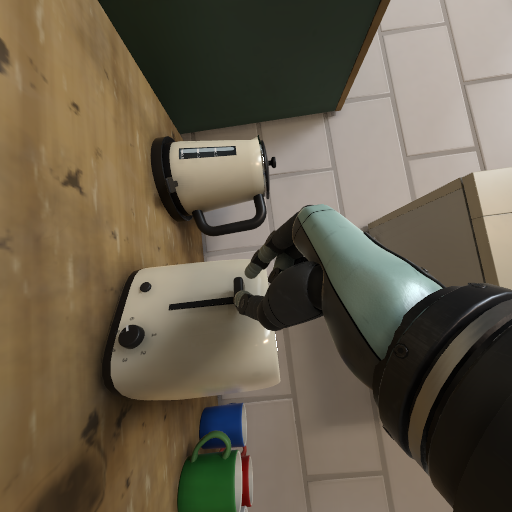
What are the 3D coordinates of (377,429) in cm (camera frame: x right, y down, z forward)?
(34.7, 49.6, 59.7)

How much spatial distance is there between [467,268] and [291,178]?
0.489 metres

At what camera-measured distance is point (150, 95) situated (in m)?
0.428

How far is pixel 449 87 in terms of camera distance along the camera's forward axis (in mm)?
680

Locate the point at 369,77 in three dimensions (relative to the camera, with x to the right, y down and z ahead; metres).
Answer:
(0.379, -0.595, 0.696)

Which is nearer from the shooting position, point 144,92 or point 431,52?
point 144,92

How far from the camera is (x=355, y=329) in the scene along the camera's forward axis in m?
0.071

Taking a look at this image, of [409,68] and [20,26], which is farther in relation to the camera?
[409,68]

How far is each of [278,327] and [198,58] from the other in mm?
613

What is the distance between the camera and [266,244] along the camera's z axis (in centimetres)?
17.7

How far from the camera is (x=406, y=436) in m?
0.057

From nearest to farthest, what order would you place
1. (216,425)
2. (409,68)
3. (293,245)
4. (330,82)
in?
(293,245), (216,425), (330,82), (409,68)

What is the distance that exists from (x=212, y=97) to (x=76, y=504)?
2.497ft

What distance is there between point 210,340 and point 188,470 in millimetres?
316

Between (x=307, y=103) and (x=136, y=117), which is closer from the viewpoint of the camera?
(x=136, y=117)

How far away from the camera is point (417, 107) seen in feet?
2.226

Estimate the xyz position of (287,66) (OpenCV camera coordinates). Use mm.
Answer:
(77, -466, 513)

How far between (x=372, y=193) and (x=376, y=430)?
700 mm

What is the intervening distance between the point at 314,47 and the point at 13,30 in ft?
1.753

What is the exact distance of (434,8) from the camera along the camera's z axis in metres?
0.709

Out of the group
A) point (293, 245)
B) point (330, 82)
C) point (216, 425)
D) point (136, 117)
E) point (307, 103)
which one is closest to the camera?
point (293, 245)

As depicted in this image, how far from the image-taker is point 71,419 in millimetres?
187

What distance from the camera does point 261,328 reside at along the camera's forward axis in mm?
228
